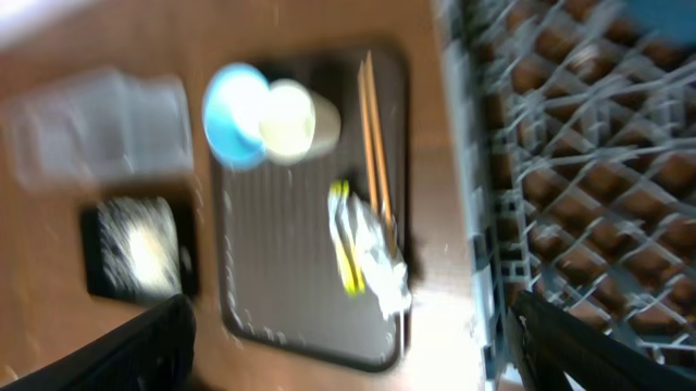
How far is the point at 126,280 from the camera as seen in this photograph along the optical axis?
66.8 cm

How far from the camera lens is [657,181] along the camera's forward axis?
31.2 centimetres

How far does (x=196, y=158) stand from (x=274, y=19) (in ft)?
0.796

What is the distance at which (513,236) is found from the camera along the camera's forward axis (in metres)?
0.361

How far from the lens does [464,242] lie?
391 mm

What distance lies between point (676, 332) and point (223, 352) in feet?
1.893

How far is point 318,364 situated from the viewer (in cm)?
49.4

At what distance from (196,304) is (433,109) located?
491 mm

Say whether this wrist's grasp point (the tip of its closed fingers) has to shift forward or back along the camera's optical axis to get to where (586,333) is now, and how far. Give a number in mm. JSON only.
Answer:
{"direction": "back", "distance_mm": 27}

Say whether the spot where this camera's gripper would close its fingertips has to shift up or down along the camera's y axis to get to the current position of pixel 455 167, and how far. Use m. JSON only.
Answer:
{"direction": "up", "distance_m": 0.064}

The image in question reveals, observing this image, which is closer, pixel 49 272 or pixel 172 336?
pixel 172 336

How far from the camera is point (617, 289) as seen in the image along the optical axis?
330 mm

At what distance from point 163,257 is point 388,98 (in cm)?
47.6

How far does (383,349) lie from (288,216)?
213 mm

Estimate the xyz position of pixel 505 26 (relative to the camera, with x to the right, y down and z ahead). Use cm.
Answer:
(15.6, -16.3, 34.1)

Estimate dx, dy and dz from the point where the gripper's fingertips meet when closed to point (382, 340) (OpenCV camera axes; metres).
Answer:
(0.048, 0.151, 0.352)

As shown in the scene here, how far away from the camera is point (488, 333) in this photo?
1.009ft

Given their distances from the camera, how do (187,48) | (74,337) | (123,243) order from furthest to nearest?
(74,337) > (123,243) > (187,48)

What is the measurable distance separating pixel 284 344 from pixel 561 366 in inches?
19.64

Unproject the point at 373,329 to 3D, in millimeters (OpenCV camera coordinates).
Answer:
(37, 174, 450)

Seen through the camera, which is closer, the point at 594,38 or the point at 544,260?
the point at 594,38

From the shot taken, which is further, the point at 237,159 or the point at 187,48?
the point at 187,48

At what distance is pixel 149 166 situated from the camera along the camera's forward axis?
1.987ft

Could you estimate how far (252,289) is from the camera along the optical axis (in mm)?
531

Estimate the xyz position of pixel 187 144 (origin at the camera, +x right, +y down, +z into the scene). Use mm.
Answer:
(-250, -78, 560)

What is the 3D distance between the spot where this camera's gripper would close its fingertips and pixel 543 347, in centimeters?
4.8

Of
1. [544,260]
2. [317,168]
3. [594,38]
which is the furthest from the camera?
[317,168]
